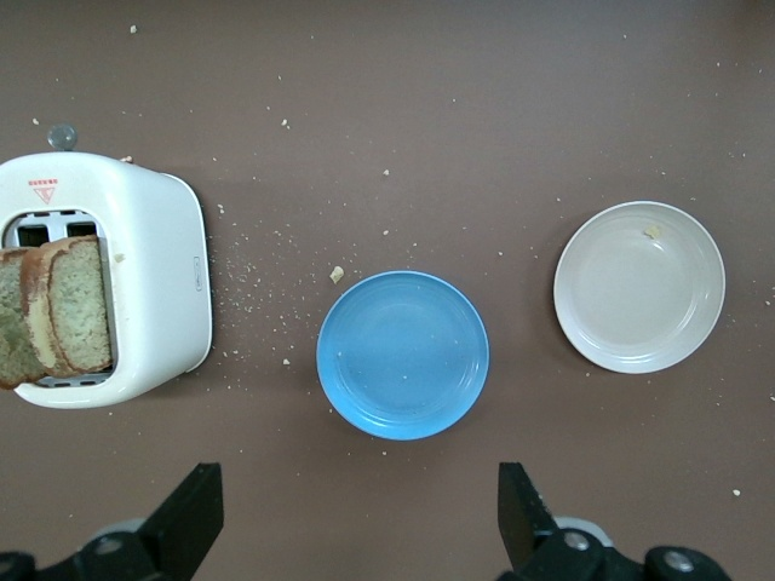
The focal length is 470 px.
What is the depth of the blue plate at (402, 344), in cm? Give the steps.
Actual size ~ 19.7 cm
Edge pixels: (317, 355), (488, 355)
Apparent size = 488 - 317 = 171 px
Depth = focal length * actual size / apparent size = 470 * 19.7 / 171 = 54.1 cm
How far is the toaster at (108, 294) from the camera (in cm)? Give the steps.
Actual size ~ 21.3 cm
Edge pixels: (94, 155), (119, 402)
Apparent size = sqrt((119 - 94)**2 + (402 - 155)**2) = 248 px
Depth = focal length * actual size / apparent size = 470 * 21.3 / 248 = 40.4 cm
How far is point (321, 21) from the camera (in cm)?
52.9
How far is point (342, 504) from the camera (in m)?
0.579
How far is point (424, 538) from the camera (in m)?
0.582
